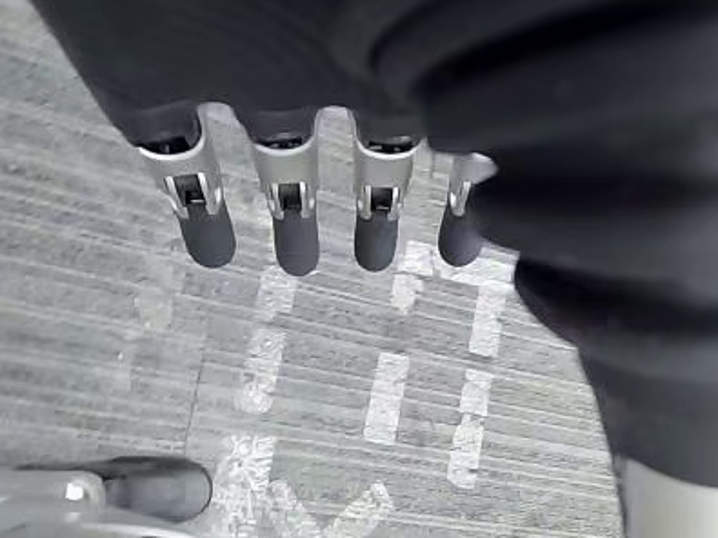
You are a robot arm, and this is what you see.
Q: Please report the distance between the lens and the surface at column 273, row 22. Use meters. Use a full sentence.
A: As far as I can tell, the surface at column 273, row 22 is 0.073 m from the camera.
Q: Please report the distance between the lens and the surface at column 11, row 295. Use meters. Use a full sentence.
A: As far as I can tell, the surface at column 11, row 295 is 0.575 m from the camera.
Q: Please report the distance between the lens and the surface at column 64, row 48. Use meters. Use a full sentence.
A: As far as I can tell, the surface at column 64, row 48 is 0.087 m from the camera.
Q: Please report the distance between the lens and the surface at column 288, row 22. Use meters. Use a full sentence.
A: As far as I can tell, the surface at column 288, row 22 is 0.073 m from the camera.
